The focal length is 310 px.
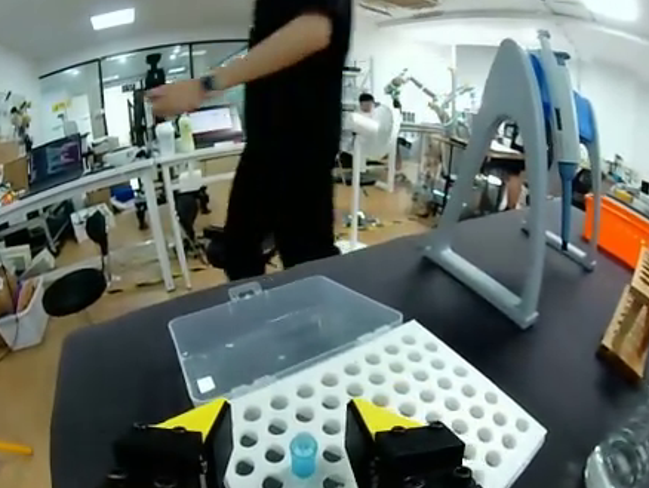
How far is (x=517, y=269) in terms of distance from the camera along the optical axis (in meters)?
0.38

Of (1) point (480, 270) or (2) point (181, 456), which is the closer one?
(2) point (181, 456)

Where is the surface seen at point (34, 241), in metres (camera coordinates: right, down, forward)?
(-2.358, -0.122, 1.779)

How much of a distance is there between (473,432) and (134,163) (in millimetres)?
1558

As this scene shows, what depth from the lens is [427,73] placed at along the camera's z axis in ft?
17.43

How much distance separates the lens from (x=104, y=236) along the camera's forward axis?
3.385 feet

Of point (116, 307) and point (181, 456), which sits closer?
point (181, 456)

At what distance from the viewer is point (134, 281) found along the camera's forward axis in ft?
5.54

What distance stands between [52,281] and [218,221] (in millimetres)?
1497

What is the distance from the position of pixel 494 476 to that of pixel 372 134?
5.644ft

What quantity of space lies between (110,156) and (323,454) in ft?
5.27

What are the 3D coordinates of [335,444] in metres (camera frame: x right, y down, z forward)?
(0.006, 0.078, 0.106)

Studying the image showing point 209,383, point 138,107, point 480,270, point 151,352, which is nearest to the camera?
point 209,383

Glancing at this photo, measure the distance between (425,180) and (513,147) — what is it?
3.802ft

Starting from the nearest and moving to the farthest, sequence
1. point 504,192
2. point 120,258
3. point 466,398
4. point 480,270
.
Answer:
1. point 466,398
2. point 480,270
3. point 120,258
4. point 504,192

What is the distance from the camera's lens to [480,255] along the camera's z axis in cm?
40.9

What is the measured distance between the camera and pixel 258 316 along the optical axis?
23.0 centimetres

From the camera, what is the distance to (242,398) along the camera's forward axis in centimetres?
12.4

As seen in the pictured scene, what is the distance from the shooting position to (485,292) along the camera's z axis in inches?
12.31

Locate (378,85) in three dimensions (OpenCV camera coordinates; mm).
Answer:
(987, -2749, 4907)

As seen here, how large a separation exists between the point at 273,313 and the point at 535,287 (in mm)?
252

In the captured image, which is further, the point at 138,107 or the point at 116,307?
the point at 138,107

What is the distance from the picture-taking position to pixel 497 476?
0.284 ft
